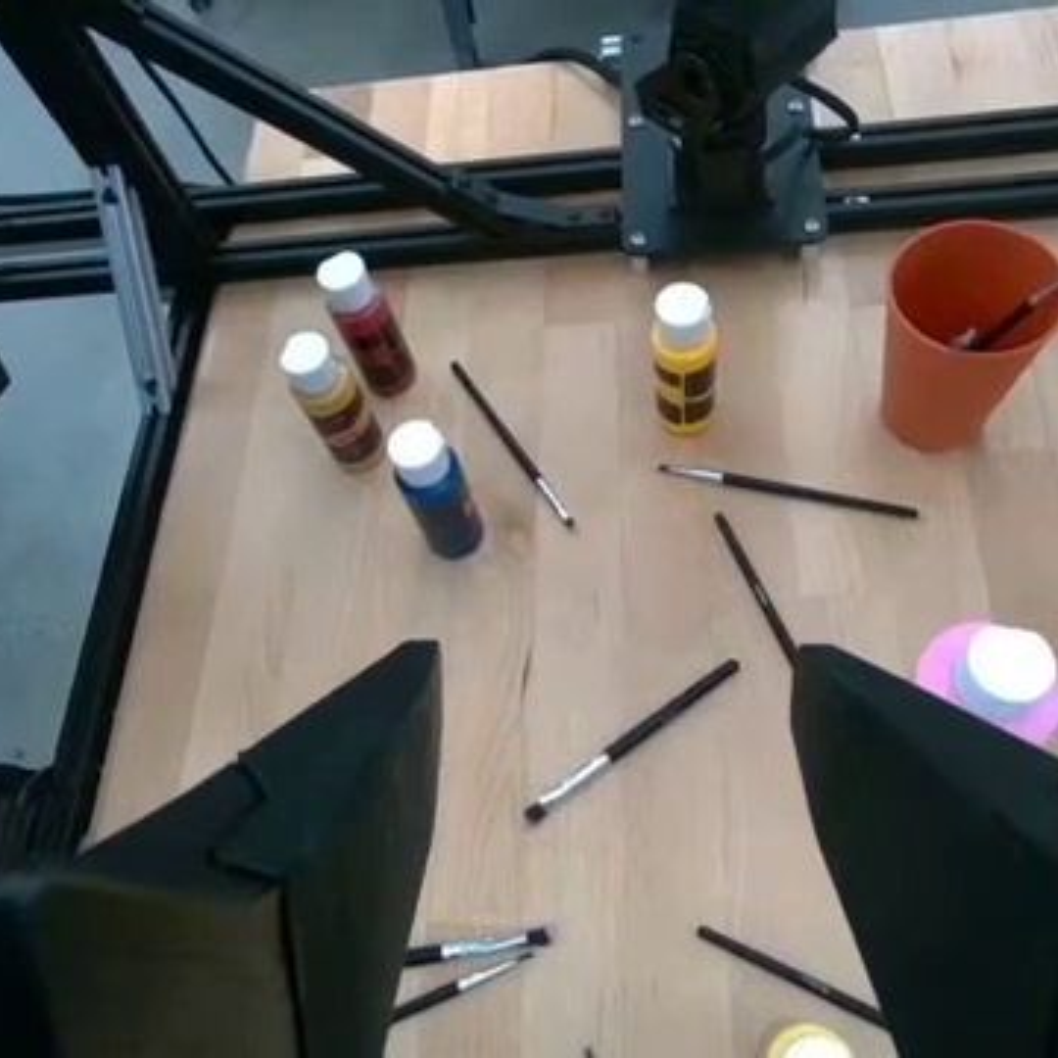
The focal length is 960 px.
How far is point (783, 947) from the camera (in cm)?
42.9
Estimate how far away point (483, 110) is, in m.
0.71
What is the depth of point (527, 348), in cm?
60.3
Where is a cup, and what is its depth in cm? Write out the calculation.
Position in the image: (971, 265)
Edges: (882, 419), (1021, 234)
Apparent span = sqrt((1021 - 882)^2 + (419 - 234)^2) = 231 px
True span ≈ 11.4 cm
Depth = focal length * true span / apparent span = 960 * 11.4 / 231 = 47.4 cm
